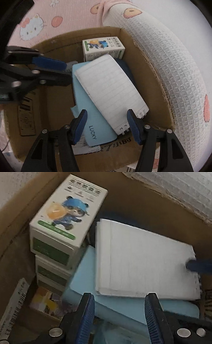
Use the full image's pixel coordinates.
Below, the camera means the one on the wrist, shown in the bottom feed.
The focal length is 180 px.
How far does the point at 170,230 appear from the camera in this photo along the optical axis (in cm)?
21.4

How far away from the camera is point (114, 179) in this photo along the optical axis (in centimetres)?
19.4

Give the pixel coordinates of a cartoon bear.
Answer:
(67, 215)

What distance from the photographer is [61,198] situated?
0.524 ft

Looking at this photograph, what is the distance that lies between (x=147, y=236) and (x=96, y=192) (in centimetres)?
7.1

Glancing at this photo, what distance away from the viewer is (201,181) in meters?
0.18

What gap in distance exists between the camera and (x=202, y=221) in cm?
19.3

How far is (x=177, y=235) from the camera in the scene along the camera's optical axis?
0.709ft

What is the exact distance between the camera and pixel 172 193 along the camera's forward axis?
7.77 inches

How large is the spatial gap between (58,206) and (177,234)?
0.480 ft

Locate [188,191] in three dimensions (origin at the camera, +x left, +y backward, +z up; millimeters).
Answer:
(-98, -191, 79)

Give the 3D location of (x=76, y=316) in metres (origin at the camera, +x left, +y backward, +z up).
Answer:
(0.016, -0.094, -0.031)

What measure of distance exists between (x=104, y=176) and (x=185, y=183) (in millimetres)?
96

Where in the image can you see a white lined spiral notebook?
(144,259)

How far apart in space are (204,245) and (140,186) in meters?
0.11

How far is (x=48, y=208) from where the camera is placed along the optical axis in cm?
15.1
